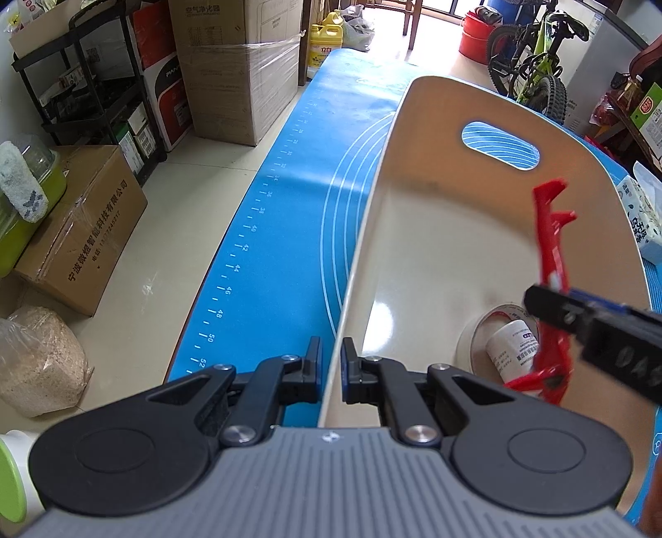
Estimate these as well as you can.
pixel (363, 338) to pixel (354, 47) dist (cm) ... 166
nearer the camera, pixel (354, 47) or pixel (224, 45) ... pixel (224, 45)
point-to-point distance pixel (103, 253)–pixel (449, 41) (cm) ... 248
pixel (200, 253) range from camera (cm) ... 75
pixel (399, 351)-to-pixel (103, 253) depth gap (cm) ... 42
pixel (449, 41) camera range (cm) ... 171
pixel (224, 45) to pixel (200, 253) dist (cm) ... 57
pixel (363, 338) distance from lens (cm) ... 22
